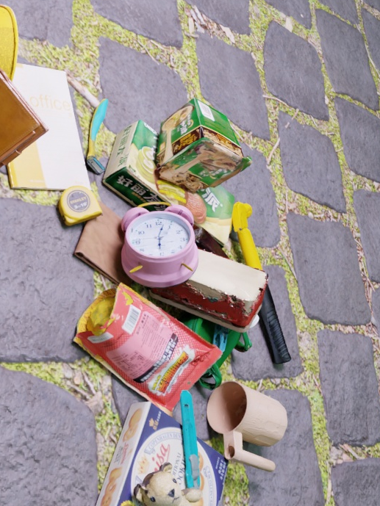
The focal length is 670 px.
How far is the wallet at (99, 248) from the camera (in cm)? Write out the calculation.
Opposite edges: (76, 244), (132, 282)
Actual size across the view ≈ 10.4 cm
Size in pixels = √((132 − 76)² + (282 − 244)²) = 68 px
Distance from the camera = focal length × actual size / size in pixels = 670 × 10.4 / 68 = 102.5 cm
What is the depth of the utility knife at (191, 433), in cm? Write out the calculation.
Opposite edges: (186, 390), (193, 488)
Actual size across the view ≈ 14.1 cm
Size in pixels = √((193 − 186)² + (488 − 390)²) = 98 px
Distance from the camera = focal length × actual size / size in pixels = 670 × 14.1 / 98 = 96.4 cm
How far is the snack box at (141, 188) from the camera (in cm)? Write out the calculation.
Opposite edges: (112, 146), (230, 236)
Actual size across the view ≈ 24.9 cm
Size in pixels = √((230 − 112)² + (236 − 146)²) = 148 px
Distance from the camera = focal length × actual size / size in pixels = 670 × 24.9 / 148 = 112.7 cm
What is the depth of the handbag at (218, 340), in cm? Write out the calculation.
Opposite edges: (209, 320), (209, 389)
Actual size across the view ≈ 11.0 cm
Size in pixels = 389 − 320 = 69 px
Distance from the camera = focal length × actual size / size in pixels = 670 × 11.0 / 69 = 106.8 cm
